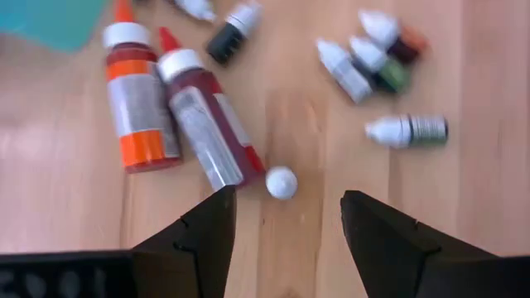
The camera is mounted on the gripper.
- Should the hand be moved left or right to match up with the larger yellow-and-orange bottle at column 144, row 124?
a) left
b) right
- a
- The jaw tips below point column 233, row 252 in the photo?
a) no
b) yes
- a
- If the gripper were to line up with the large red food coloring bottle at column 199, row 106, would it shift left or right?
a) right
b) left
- b
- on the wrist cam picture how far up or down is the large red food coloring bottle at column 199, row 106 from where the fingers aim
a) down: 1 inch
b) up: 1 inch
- b
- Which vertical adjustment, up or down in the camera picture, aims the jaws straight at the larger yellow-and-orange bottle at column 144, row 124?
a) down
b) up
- b
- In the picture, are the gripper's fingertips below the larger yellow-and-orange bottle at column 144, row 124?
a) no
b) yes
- b
